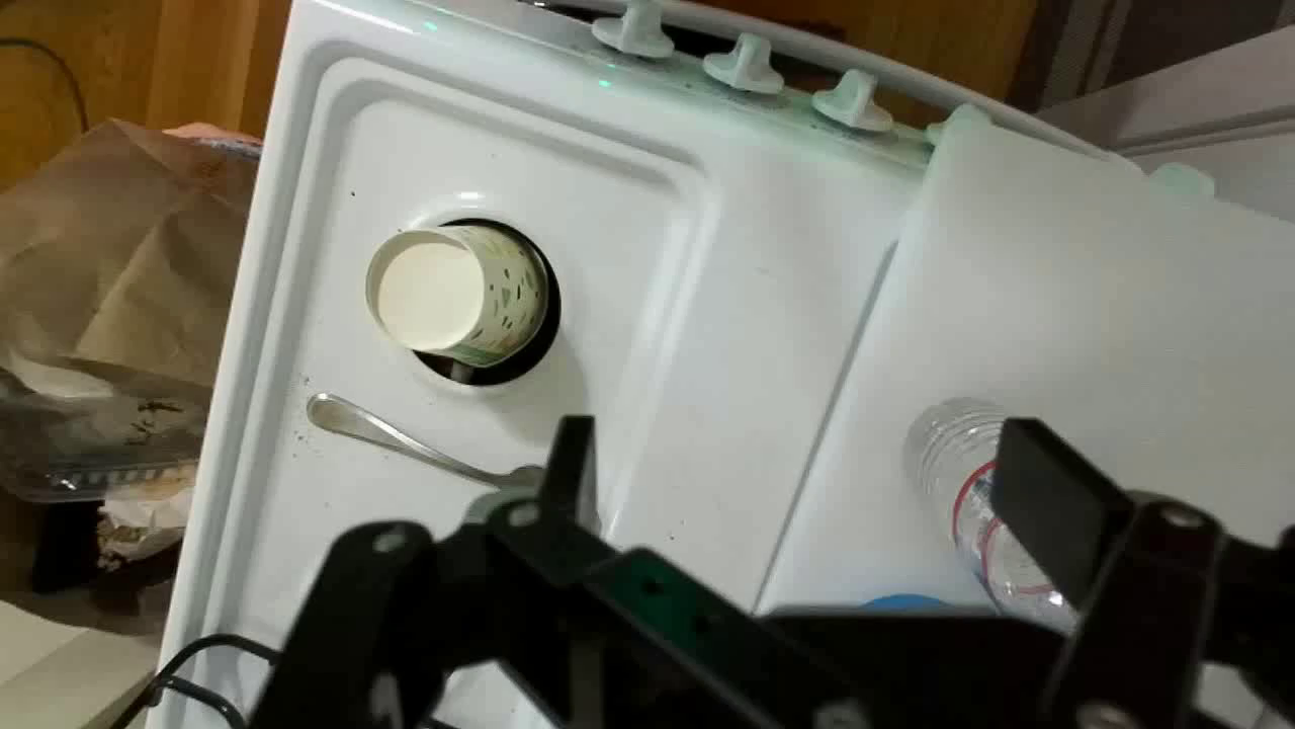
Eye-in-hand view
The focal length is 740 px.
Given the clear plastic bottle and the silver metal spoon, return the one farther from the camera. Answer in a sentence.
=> The silver metal spoon is more distant.
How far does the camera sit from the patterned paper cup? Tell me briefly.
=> About 35.9 cm from the camera.
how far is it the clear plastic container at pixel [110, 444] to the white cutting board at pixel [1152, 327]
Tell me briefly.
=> About 79.3 cm.
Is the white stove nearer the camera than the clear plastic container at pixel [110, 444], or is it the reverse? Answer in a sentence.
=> The nearer one is the white stove.
